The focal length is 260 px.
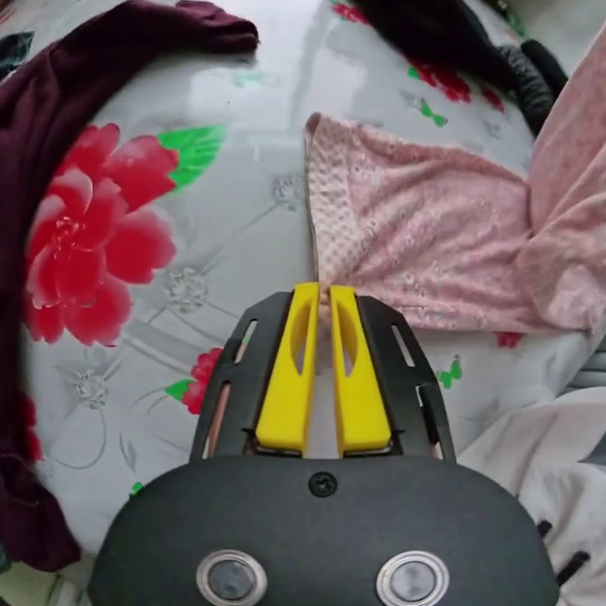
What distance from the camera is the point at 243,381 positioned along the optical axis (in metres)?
0.078

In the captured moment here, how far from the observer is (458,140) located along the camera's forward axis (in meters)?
0.276

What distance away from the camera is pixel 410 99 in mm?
259

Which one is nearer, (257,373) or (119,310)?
(257,373)

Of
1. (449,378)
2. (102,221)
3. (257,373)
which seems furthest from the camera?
(449,378)

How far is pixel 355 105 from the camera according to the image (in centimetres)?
23.4

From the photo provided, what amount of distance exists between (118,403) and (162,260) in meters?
0.120

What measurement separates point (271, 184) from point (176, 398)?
19.1cm

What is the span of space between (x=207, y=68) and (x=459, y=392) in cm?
45.5

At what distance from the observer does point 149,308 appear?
17.9 centimetres

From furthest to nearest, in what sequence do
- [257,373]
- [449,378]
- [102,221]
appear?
[449,378], [102,221], [257,373]

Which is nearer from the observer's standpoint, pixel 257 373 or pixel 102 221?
pixel 257 373

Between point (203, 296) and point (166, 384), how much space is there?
75 mm

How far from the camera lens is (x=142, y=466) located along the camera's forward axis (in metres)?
0.167

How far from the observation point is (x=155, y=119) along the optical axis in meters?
0.183

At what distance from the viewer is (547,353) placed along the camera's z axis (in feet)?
0.974

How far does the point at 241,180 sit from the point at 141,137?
0.364 feet

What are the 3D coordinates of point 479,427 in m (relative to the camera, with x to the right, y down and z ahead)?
(0.215, 0.160, 0.250)

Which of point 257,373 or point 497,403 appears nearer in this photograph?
point 257,373

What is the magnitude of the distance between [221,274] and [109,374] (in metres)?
0.124

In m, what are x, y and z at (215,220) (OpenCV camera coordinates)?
(-0.071, -0.065, 0.193)

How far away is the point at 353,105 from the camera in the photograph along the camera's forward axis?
9.19 inches

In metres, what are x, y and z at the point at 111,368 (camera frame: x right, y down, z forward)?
(-0.153, 0.054, 0.169)
